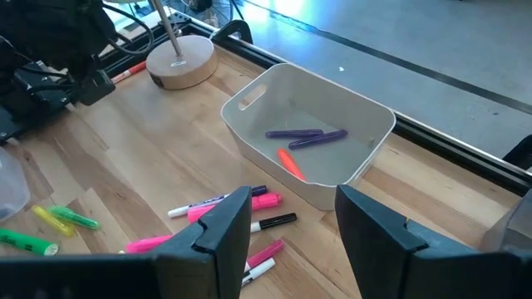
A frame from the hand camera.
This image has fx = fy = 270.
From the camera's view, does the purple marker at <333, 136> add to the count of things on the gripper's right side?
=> yes
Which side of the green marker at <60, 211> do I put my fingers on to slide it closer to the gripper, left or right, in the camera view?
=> left
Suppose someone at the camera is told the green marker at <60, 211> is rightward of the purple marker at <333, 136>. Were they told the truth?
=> no
